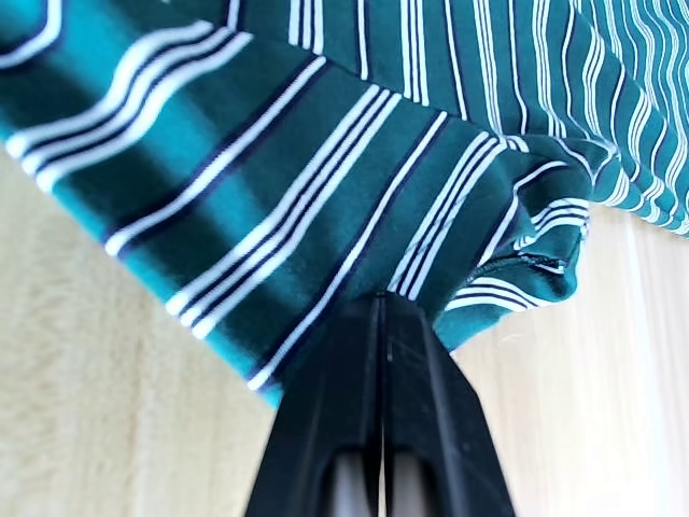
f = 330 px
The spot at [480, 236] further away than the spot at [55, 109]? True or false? True
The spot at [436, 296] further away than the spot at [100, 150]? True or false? True
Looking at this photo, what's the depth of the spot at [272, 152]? 8.9cm
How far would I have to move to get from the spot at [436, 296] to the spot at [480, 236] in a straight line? 2.8cm
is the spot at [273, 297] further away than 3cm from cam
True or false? True
